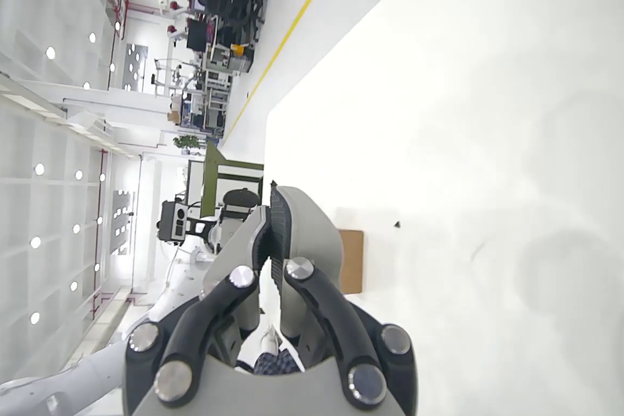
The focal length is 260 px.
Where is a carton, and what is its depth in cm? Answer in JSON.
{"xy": [352, 261], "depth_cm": 33.1}
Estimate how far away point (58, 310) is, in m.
5.02
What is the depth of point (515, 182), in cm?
17.1
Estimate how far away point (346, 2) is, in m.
1.40
